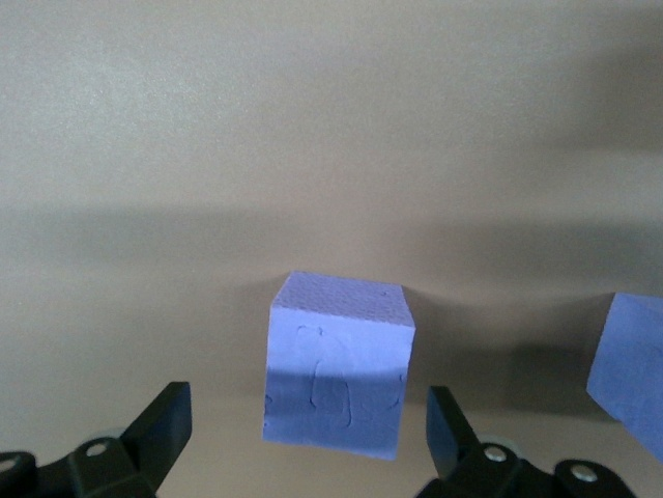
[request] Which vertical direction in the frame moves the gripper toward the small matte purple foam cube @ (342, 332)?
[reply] up
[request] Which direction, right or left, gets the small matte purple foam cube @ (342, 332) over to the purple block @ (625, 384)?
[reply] right
